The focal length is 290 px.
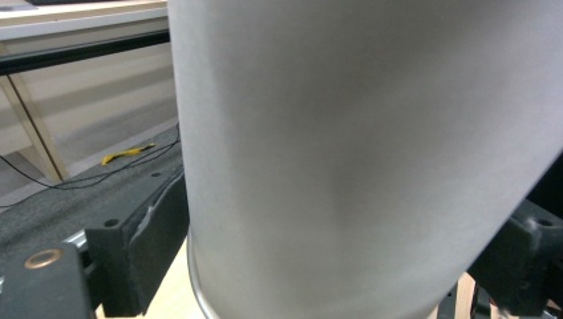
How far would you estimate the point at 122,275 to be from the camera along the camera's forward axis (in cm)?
6.6

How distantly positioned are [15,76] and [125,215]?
1.41m

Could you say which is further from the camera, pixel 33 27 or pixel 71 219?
pixel 71 219

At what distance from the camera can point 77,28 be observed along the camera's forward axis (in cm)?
109.8

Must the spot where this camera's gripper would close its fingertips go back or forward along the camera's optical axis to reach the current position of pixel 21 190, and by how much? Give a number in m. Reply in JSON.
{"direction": "forward", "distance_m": 1.166}

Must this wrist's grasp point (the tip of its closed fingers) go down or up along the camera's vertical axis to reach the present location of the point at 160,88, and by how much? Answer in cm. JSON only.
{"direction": "up", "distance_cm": 41.5}

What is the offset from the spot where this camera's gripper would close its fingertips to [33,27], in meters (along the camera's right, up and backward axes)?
(-0.875, 0.470, -0.886)

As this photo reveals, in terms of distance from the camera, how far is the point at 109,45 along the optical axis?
35.43 inches

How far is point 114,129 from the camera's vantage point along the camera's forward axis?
68.03 inches

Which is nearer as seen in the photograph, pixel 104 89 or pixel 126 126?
pixel 104 89

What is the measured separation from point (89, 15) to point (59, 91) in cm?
34.3

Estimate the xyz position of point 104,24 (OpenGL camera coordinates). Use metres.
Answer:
(-0.720, 0.548, -1.159)

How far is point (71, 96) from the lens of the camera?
1.25 meters

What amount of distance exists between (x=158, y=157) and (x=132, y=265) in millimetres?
1675

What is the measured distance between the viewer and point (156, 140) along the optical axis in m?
1.72

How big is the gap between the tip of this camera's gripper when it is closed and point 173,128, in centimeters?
187.9

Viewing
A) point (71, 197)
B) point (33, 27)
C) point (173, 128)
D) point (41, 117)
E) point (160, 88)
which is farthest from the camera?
point (173, 128)

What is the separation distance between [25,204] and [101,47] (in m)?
0.84

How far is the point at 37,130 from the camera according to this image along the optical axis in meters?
1.19

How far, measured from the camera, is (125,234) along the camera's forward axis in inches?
2.50

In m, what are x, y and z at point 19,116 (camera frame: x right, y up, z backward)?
(-1.023, 0.169, -1.114)

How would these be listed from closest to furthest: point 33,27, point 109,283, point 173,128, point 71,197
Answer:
1. point 109,283
2. point 33,27
3. point 71,197
4. point 173,128

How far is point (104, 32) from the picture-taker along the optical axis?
1177mm

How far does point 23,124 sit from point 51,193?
33.4 centimetres

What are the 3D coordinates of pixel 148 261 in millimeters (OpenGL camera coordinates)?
(-33, -25, -71)

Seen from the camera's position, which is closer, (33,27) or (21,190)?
(33,27)

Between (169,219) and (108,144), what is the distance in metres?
1.81
